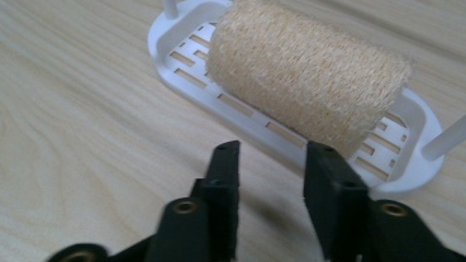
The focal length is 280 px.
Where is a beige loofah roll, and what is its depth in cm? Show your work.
Position in the image: (317, 77)
Edges: (217, 28), (386, 112)
Apparent span = sqrt((386 - 217)**2 + (112 - 28)**2) = 189 px
Physical span ~ 7.7 cm
Depth = focal length * physical span / apparent span = 280 * 7.7 / 189 = 11.4 cm
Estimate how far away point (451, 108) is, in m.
0.158
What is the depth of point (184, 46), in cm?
16.9
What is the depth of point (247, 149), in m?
0.142
